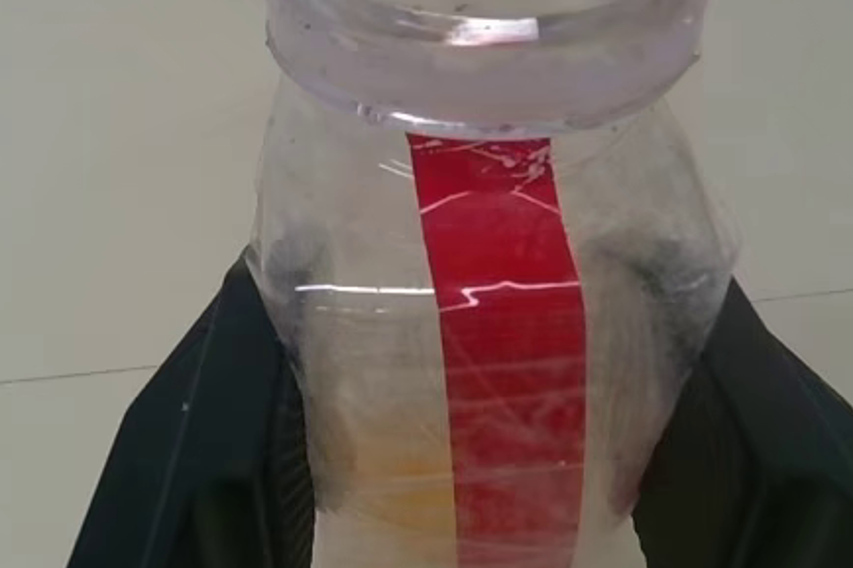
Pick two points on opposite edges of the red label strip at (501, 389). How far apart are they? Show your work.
True size ≈ 1.1 cm
Opposite edges: (448, 394), (585, 382)
Size in the image = sqrt((585 - 448)^2 + (394 - 382)^2) = 138 px
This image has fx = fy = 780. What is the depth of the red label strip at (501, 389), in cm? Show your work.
Distance from the camera = focal length * true size / size in the image = 780 * 1.1 / 138 = 6.2 cm
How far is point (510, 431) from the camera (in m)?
0.063
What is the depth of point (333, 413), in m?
0.067
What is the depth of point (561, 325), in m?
0.061
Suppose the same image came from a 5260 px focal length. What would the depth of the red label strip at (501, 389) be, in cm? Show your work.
Distance from the camera = focal length * true size / size in the image = 5260 * 1.1 / 138 = 41.9 cm
